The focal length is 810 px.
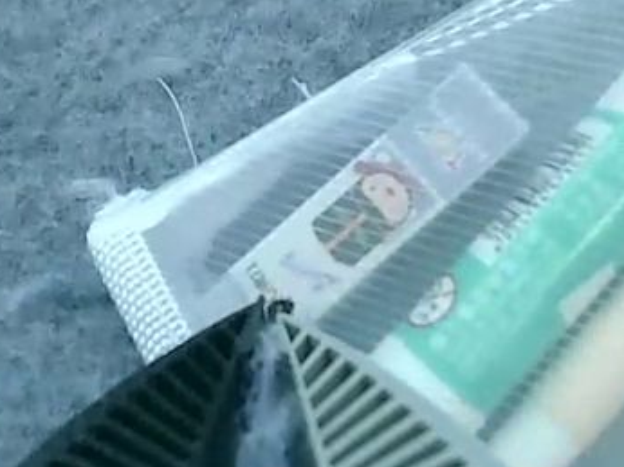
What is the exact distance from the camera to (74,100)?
0.17 meters

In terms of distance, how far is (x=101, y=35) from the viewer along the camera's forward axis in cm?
16.6

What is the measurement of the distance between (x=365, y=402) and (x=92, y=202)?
81 millimetres

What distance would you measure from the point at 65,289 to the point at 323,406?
0.07m

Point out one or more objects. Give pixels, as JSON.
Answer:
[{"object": "pouch wall", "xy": [311, 181]}, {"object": "glue stick", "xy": [545, 246]}]

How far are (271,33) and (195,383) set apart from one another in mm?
75

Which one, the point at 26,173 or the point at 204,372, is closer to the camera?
the point at 204,372

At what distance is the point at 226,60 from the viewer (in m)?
0.16

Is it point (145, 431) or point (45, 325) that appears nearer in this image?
point (145, 431)

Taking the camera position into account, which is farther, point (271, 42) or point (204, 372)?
point (271, 42)

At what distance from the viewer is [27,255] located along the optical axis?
0.16m

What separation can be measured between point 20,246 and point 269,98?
5.9 centimetres

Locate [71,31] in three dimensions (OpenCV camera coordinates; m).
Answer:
(-0.050, -0.042, 0.168)

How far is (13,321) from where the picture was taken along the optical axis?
0.16 meters

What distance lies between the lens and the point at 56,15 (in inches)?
6.67

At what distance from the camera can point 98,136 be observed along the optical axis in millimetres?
163

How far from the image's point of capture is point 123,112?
0.533ft

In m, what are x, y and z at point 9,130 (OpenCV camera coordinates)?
(-0.063, -0.022, 0.169)
